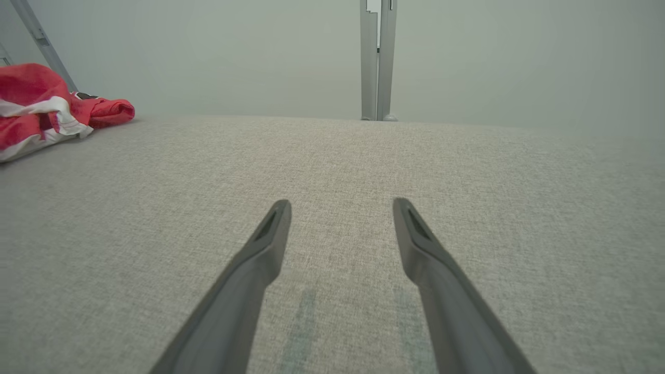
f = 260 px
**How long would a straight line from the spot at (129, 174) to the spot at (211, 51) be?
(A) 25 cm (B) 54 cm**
(B) 54 cm

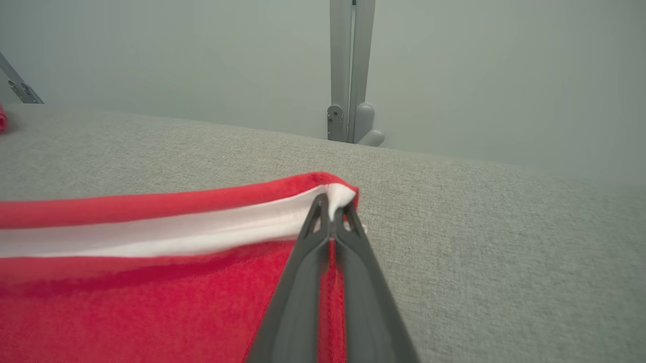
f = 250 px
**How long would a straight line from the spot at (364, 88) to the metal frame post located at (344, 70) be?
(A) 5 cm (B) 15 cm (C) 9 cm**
(A) 5 cm

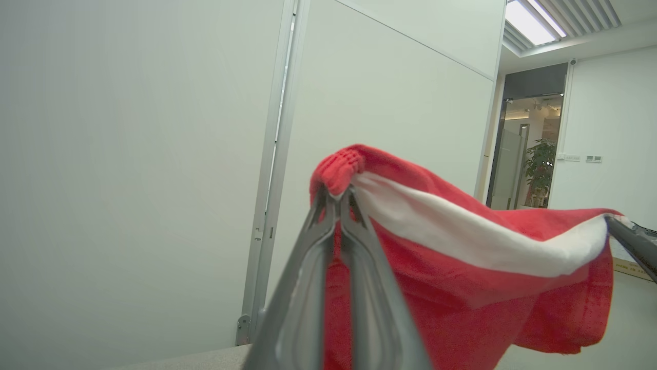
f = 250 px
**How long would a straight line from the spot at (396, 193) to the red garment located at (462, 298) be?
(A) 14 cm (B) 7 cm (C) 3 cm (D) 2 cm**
(B) 7 cm

